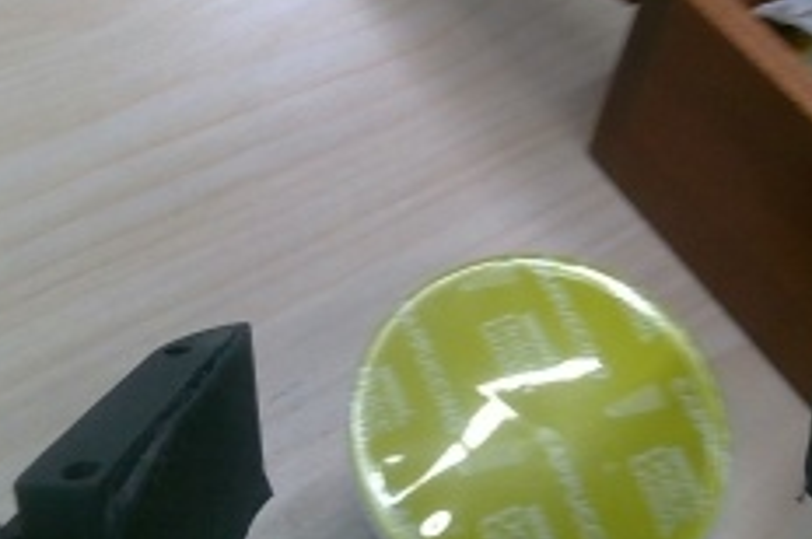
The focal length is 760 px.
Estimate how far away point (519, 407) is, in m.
0.10
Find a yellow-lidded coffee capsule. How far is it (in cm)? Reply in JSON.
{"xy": [540, 432], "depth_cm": 10.1}
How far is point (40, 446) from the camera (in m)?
0.13
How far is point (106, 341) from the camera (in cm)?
14.1
